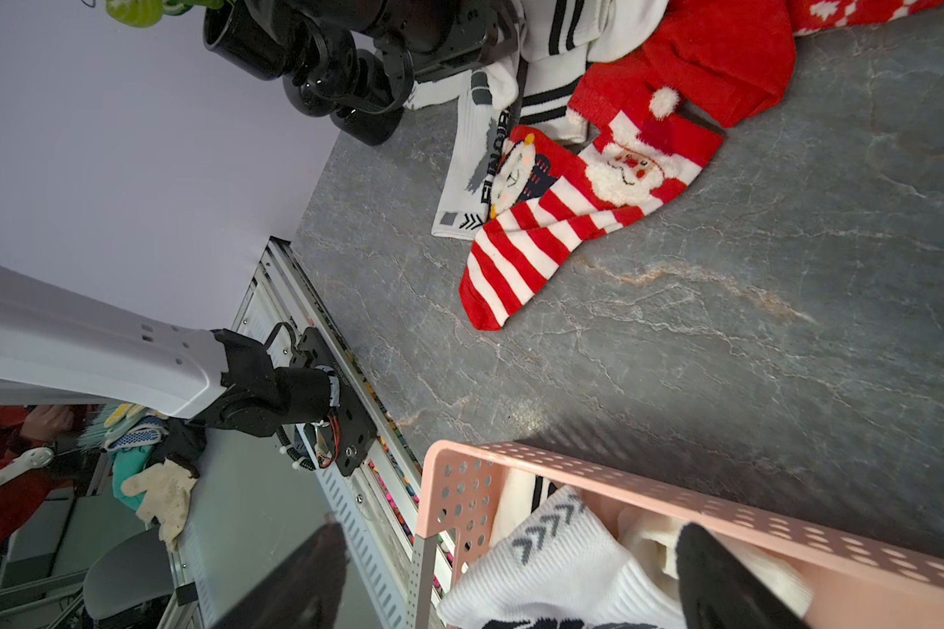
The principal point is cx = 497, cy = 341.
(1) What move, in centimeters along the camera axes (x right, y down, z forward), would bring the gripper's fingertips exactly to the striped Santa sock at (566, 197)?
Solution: (4.8, -14.9, 20.7)
